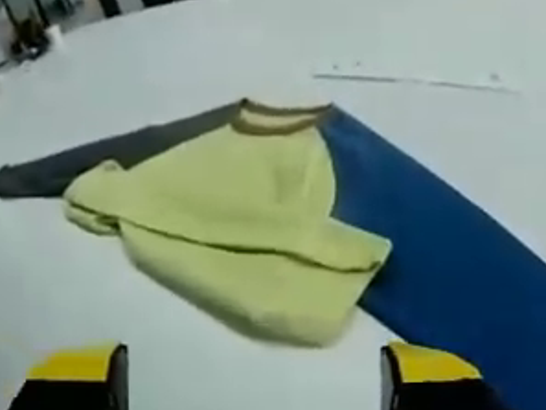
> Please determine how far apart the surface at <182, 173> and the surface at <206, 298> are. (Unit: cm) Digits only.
18.1
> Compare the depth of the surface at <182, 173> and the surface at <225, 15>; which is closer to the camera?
surface at <182, 173>
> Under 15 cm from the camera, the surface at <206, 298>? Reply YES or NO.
NO
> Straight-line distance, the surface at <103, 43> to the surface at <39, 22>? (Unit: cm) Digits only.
567.9
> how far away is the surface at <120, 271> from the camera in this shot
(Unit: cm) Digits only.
34.5
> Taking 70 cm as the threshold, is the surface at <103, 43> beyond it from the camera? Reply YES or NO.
YES
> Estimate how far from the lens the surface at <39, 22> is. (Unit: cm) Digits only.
506.2
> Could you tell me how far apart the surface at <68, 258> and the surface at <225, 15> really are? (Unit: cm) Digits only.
77.7
